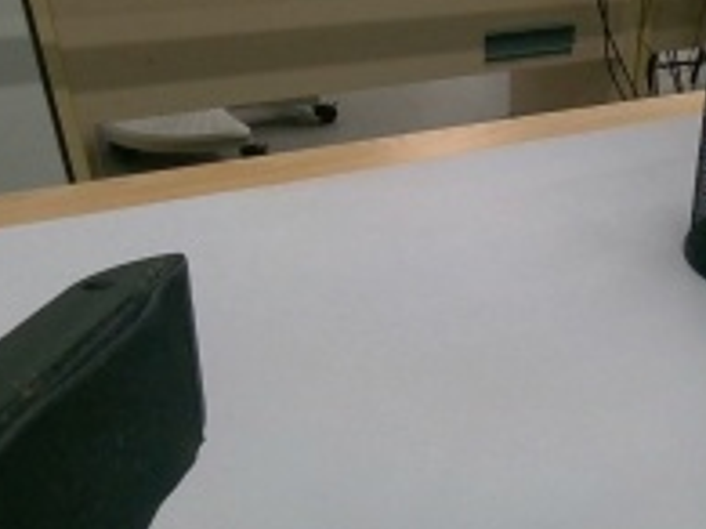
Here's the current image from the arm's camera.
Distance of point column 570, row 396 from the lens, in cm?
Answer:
27.3 centimetres.
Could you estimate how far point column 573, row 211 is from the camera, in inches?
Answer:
Its depth is about 15.6 inches.
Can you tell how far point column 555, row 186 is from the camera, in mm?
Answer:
That's 424 millimetres.
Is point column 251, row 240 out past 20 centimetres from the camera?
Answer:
Yes
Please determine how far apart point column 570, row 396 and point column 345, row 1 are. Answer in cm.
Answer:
Approximately 129.8 centimetres.
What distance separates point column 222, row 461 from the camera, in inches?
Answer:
Maybe 10.3 inches.
